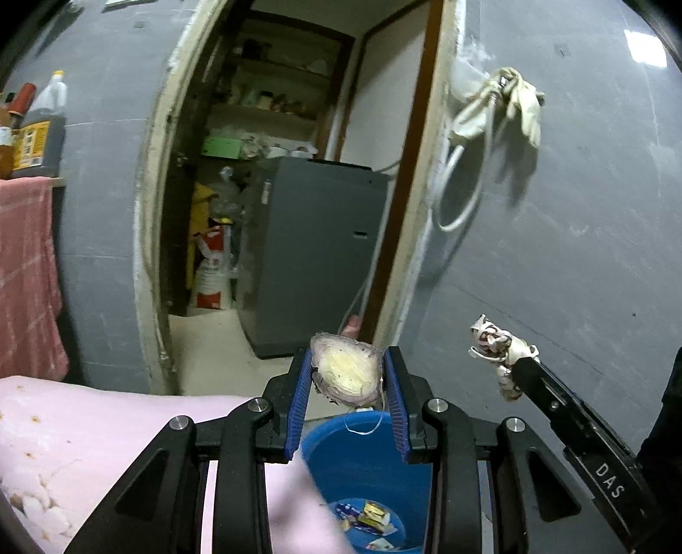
Which is more close to camera, the onion scrap at (346,375) or the blue bucket at (366,485)? Answer in a sentence.

The onion scrap is closest.

Depth of the spot at (301,122) minus depth of the spot at (228,183)? No need to be exact. Answer in a sentence.

The spot at (301,122) is 29 cm farther back.

How far away does the spot at (245,343) sit from the point where this was shot? No need to be exact. Tell me briefly.

Maybe 122 cm.

Estimate the camera's range to the spot at (344,234). No need to be exact. Answer in a sentence.

I'd estimate 109 cm.

